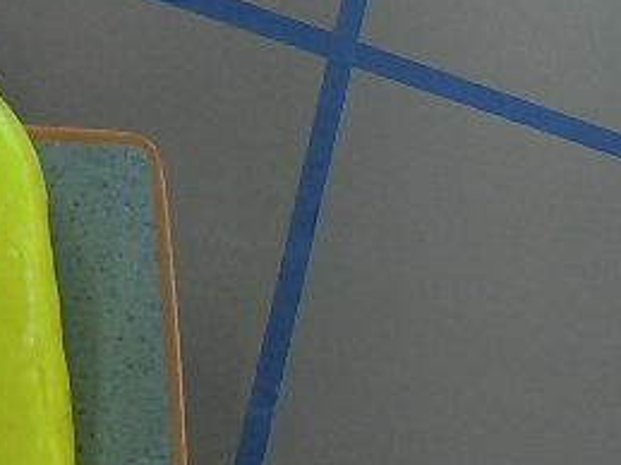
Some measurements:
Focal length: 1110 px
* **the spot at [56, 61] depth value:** 38 centimeters
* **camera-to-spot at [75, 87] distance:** 39 centimeters
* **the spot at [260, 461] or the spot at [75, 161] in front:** the spot at [75, 161]
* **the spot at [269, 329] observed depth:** 40 centimeters
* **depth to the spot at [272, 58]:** 41 centimeters
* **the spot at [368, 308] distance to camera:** 42 centimeters
